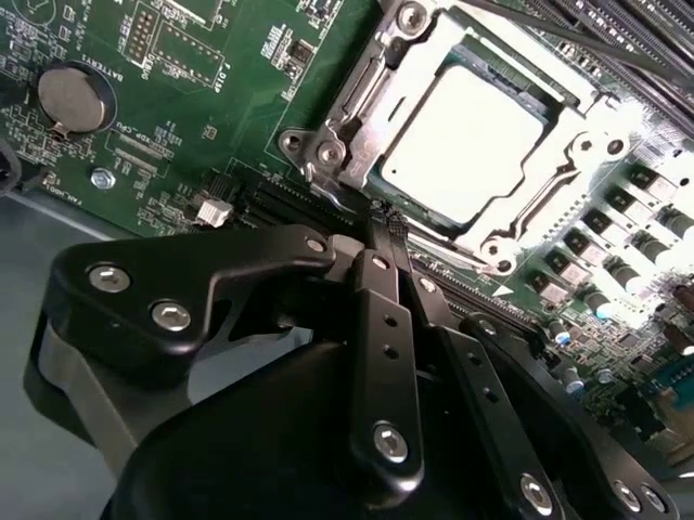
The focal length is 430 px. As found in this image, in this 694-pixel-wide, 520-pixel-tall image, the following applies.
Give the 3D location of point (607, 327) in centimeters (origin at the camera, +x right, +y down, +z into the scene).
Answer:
(11.5, 3.1, 18.7)

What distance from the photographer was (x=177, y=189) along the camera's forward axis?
15.4 centimetres

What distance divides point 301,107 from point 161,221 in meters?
0.069

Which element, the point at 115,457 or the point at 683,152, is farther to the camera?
the point at 683,152

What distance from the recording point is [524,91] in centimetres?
13.3

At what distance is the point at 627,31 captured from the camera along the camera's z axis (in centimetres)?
12.5

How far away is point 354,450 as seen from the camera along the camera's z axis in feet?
0.196

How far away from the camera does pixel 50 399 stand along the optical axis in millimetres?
78

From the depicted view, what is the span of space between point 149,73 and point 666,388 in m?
0.253

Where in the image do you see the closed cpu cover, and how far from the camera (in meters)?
(564, 179), 0.146 meters

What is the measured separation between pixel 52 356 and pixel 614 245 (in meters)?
0.173

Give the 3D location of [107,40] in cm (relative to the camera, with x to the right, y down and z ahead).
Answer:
(-7.3, -6.7, 13.0)

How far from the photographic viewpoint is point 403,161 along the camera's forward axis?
14.1 centimetres

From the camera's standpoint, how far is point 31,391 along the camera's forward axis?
0.079 meters

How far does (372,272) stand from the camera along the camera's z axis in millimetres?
114

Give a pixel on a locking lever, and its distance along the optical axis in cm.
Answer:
(339, 199), 15.4 cm

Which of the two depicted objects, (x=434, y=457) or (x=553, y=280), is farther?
(x=553, y=280)

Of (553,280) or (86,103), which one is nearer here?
(86,103)

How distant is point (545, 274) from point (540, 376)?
7.6 centimetres
